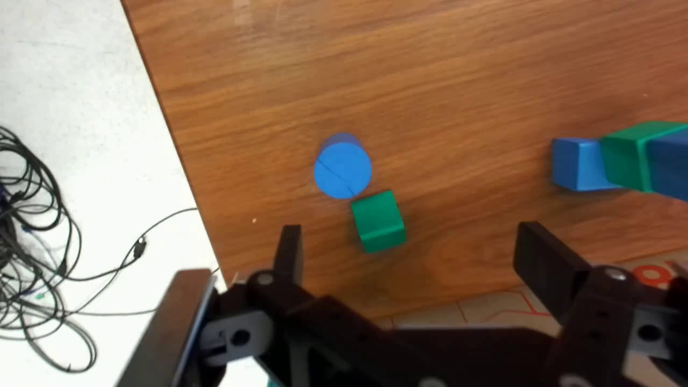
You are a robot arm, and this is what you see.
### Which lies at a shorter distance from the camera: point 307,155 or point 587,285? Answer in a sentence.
Point 587,285 is in front.

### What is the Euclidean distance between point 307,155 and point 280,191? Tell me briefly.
Straight line: 3.2 centimetres.

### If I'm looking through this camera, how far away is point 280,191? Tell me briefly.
Approximately 27.4 centimetres.

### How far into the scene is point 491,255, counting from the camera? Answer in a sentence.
That's 28.4 centimetres.

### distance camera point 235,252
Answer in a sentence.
The depth is 28.6 centimetres.

